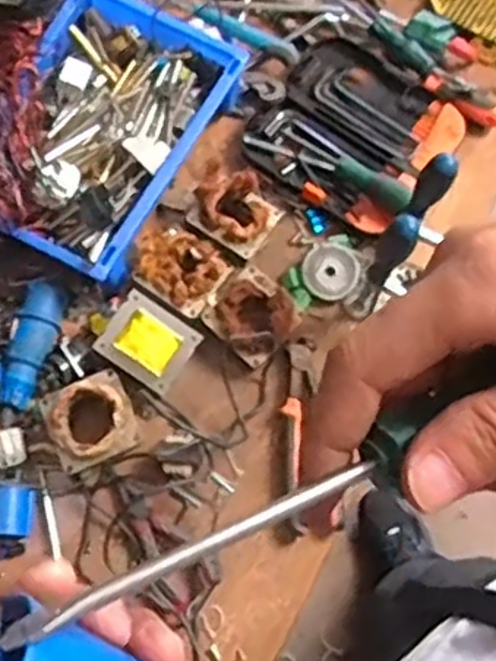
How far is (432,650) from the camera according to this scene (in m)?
0.648

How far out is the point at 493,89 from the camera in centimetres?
105.8

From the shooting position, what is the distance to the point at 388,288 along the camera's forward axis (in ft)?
2.824

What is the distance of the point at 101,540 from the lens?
2.742 ft

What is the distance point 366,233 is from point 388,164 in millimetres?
102

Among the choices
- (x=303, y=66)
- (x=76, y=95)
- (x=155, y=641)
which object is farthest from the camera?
(x=303, y=66)

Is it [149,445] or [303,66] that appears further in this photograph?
[303,66]

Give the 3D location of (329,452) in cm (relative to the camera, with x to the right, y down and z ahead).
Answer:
(2.0, 3.0, 21.4)

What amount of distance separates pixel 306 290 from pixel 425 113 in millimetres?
279

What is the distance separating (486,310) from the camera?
0.198 metres

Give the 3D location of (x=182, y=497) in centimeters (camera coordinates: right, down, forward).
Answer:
(-6.6, 16.5, 85.2)

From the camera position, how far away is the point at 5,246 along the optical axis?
92.4 cm

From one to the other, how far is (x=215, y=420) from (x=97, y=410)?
0.403ft

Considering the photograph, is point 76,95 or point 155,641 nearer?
point 155,641

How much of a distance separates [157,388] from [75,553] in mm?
177

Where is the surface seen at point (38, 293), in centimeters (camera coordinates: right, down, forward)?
(-21.8, -4.0, 86.8)

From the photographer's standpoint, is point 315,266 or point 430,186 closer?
point 430,186

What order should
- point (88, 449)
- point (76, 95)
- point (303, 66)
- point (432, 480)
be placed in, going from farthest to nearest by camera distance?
point (303, 66) → point (76, 95) → point (88, 449) → point (432, 480)

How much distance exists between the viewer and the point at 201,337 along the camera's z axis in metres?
0.862

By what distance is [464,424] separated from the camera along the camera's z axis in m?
0.203

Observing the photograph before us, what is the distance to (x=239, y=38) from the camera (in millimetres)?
1016

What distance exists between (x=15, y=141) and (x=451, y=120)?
510mm

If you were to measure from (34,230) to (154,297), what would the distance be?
0.465ft
